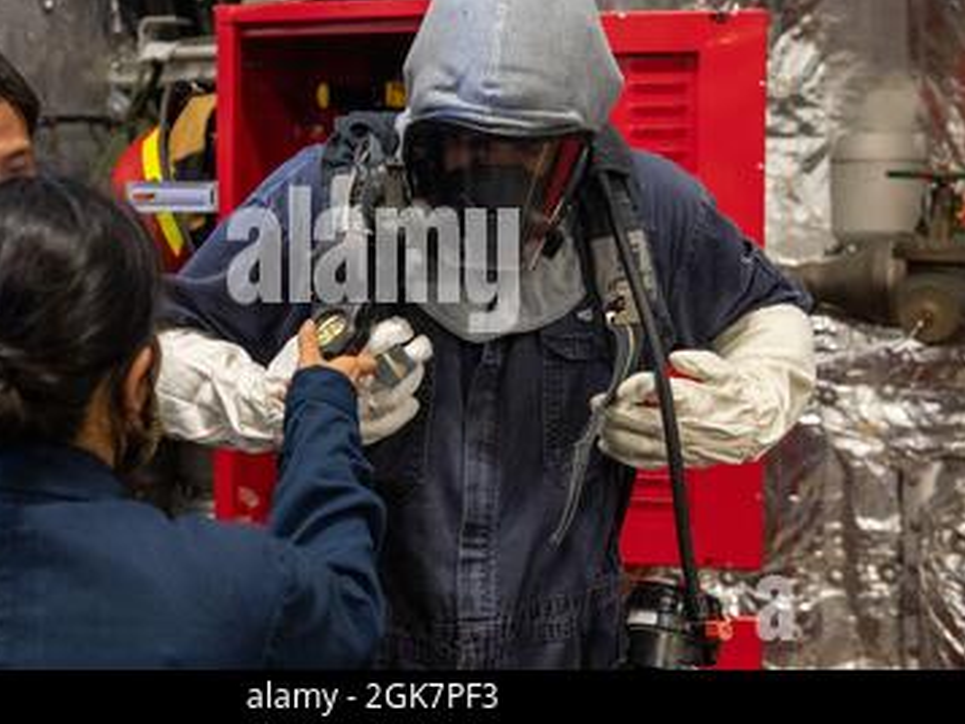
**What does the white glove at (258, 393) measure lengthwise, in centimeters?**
33 centimetres

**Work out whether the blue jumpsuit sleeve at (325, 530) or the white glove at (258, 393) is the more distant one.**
the white glove

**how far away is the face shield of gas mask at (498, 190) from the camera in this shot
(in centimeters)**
226 centimetres

